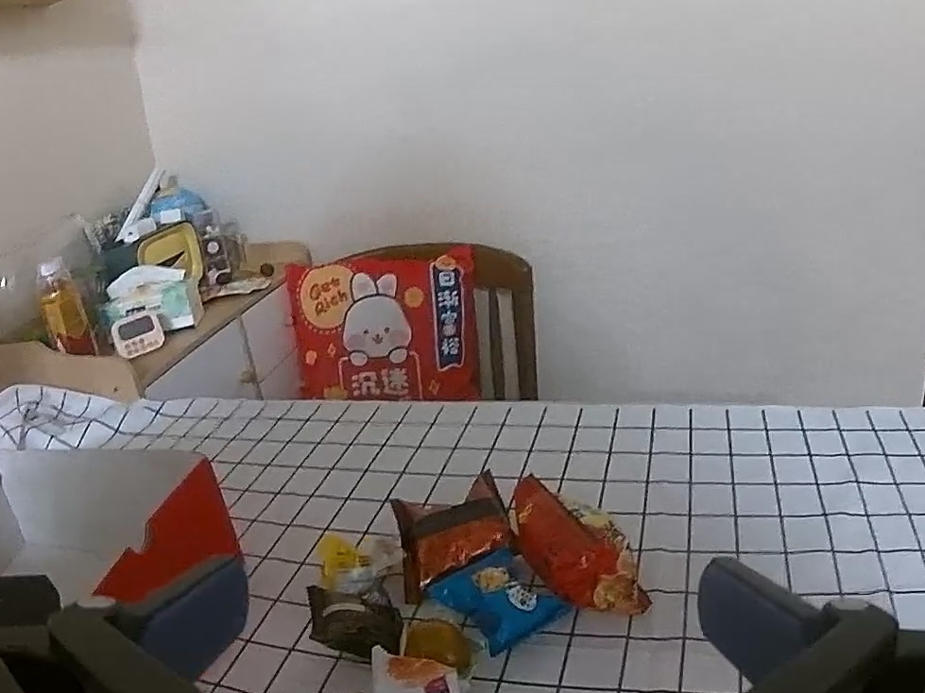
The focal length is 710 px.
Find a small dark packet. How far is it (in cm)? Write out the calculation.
Location: (347, 622)
Edge pixels: (312, 615), (401, 637)
Size in pixels = sqrt((401 - 312)^2 + (637 - 615)^2) = 92 px
Physical size ≈ 5.9 cm
Depth = focal length * physical size / size in pixels = 710 * 5.9 / 92 = 45.5 cm
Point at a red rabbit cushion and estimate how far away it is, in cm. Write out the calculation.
Location: (384, 329)
Edge pixels: (296, 331), (473, 322)
Size in pixels = sqrt((473 - 296)^2 + (331 - 322)^2) = 177 px
Physical size ≈ 33.2 cm
Depth = focal length * physical size / size in pixels = 710 * 33.2 / 177 = 133.2 cm
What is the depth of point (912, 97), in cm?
100.4
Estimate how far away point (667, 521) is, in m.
0.541
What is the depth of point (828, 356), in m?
1.257
